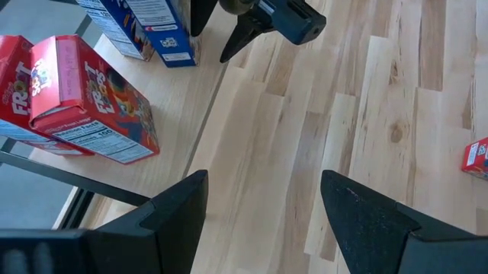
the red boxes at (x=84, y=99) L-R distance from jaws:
left 0.126 metres
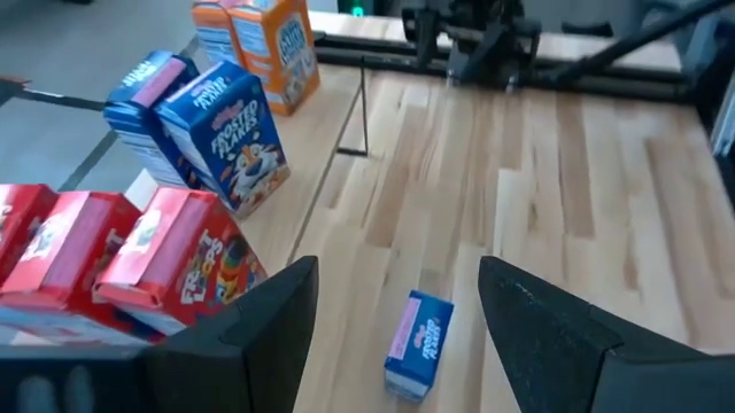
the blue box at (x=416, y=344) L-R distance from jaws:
right 0.028 metres
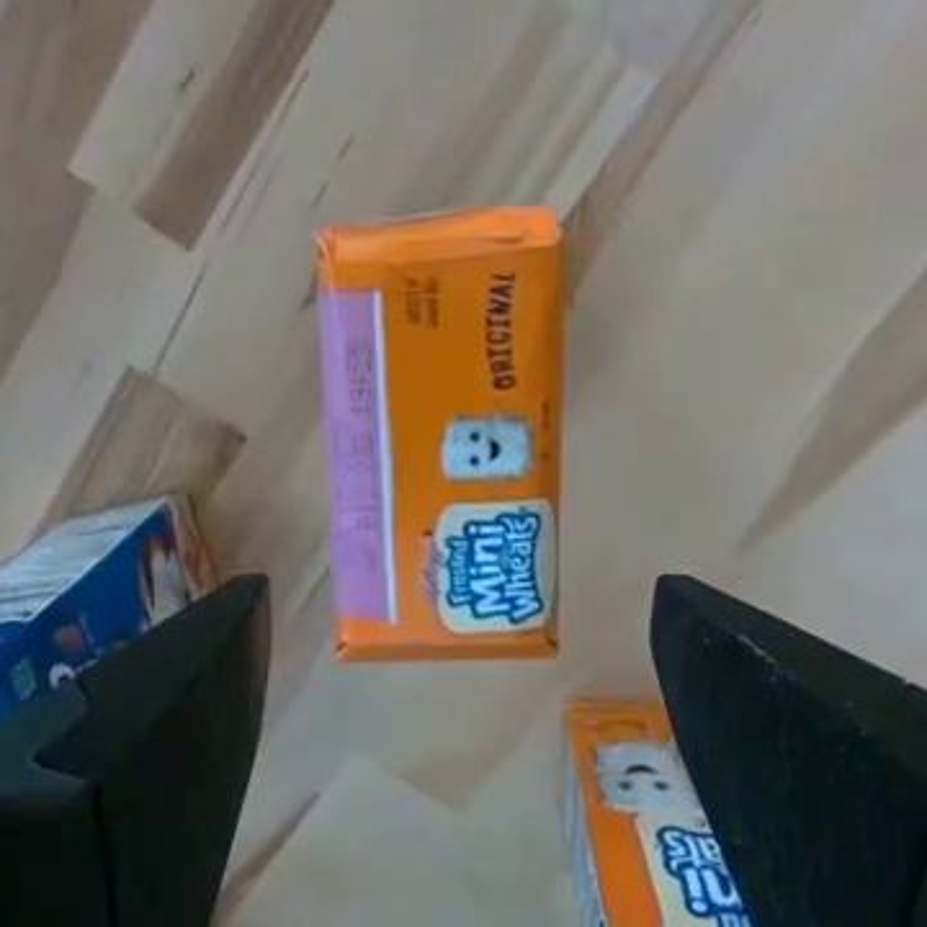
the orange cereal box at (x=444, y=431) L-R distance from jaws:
left 0.003 metres
